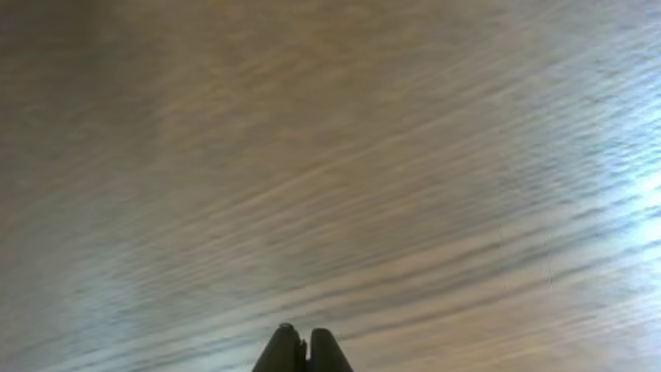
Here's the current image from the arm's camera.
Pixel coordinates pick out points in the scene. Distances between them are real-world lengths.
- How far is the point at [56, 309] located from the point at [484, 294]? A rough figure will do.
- 17 cm
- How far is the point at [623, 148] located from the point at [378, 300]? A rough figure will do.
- 9 cm
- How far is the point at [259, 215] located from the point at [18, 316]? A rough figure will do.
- 12 cm
